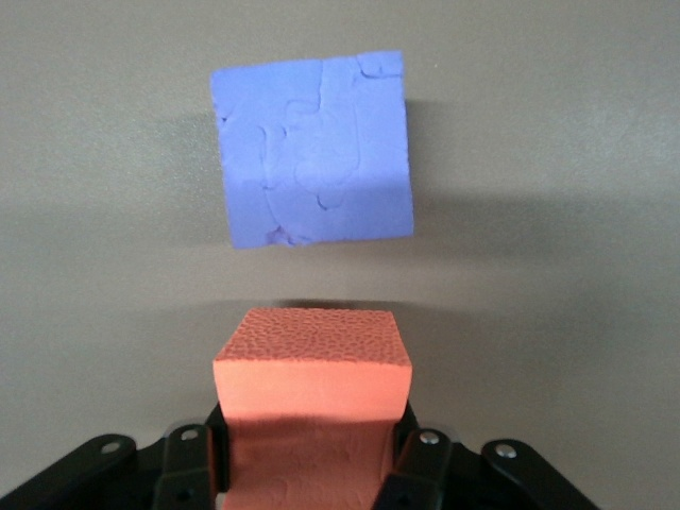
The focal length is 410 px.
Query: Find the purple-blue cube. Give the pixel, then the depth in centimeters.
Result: (311, 150), 13.3 centimeters
